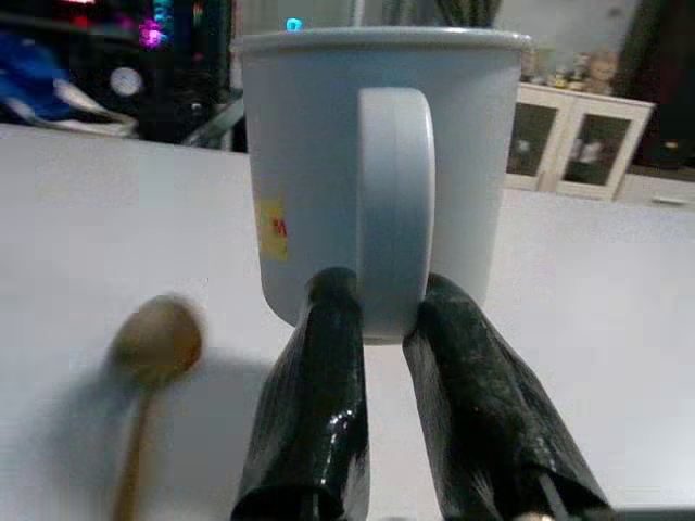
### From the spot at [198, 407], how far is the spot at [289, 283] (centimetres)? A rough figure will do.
approximately 9 centimetres

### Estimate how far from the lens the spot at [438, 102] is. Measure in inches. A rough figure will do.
approximately 4 inches

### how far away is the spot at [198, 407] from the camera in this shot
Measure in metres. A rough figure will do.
approximately 0.18 metres

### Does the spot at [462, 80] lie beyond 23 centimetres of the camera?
no

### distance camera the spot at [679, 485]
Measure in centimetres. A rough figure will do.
approximately 18 centimetres

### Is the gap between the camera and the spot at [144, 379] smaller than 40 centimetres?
yes

